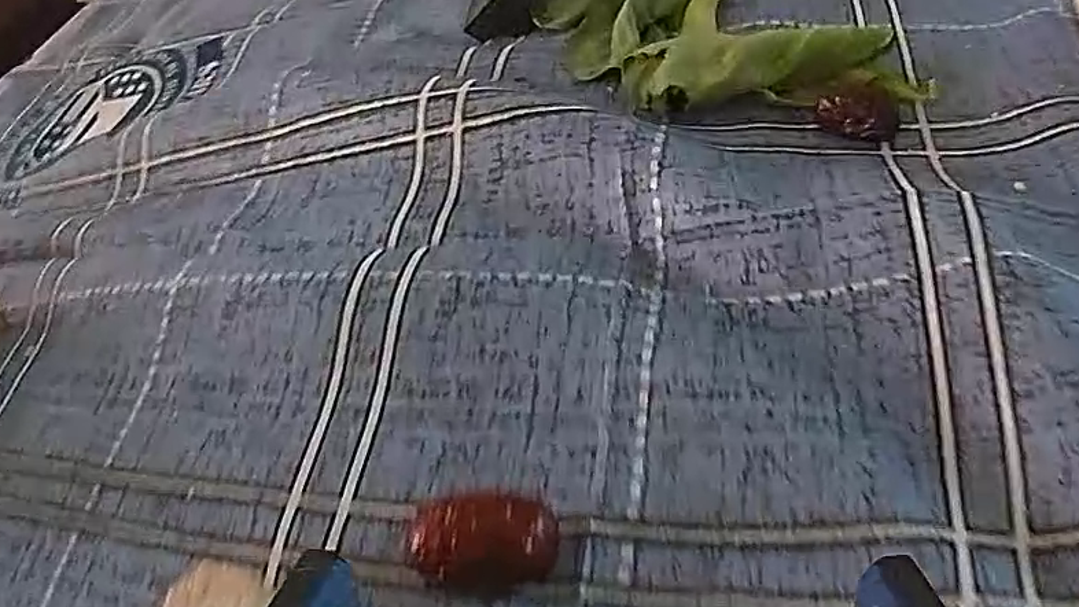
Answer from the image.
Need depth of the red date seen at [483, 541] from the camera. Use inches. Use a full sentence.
Relative to the camera, the red date seen at [483, 541] sits at a depth of 6.5 in.
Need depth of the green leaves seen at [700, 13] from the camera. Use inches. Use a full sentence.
Relative to the camera, the green leaves seen at [700, 13] sits at a depth of 12.4 in.
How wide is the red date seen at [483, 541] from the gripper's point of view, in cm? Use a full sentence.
Measured across, the red date seen at [483, 541] comes to 2.2 cm.
